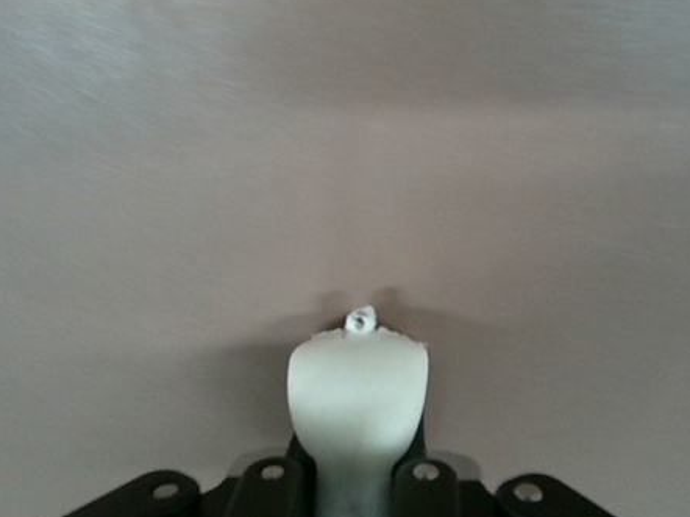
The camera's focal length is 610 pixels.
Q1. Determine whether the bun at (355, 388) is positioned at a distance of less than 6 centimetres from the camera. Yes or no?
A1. No.

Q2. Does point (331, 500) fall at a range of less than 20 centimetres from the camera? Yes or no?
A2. Yes.

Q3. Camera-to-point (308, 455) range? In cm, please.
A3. 13.4 centimetres.

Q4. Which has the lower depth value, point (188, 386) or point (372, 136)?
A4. Point (372, 136).

